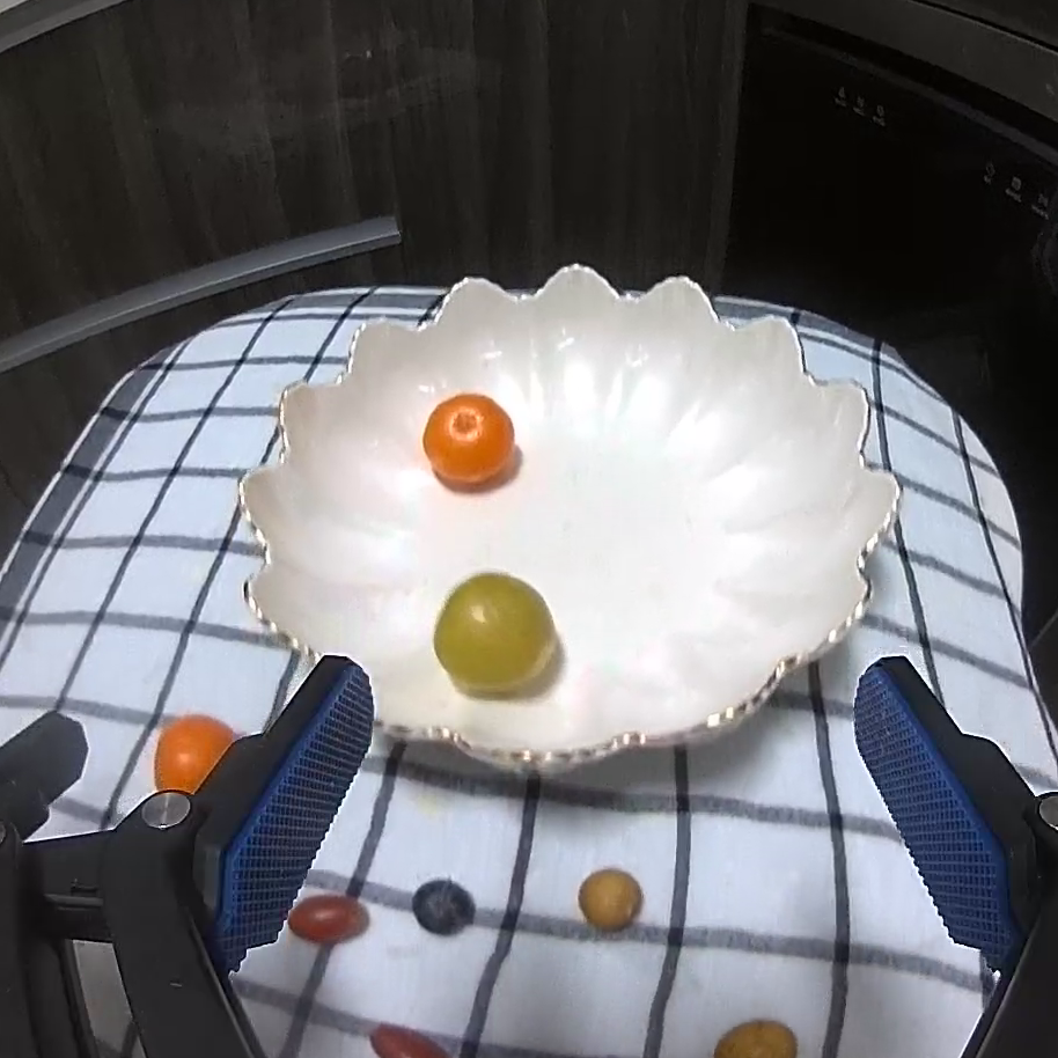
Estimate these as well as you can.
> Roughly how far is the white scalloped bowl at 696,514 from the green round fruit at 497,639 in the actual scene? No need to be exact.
0.14 m
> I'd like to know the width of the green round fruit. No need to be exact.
0.05 m
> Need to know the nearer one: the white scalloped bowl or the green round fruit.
The green round fruit
